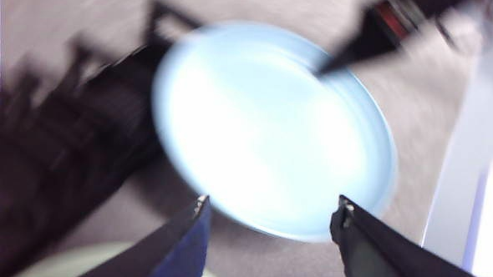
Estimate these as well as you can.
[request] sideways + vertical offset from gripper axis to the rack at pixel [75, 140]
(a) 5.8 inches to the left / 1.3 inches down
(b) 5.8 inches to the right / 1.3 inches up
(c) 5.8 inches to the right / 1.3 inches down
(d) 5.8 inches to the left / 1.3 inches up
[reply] a
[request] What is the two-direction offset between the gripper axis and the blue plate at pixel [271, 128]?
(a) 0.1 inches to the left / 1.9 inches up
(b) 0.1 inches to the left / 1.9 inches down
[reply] b
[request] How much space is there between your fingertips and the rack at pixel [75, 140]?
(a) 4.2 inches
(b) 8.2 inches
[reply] b
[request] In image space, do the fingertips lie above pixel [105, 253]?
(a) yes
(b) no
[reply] a
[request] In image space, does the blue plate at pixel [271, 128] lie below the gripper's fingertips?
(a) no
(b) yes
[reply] a
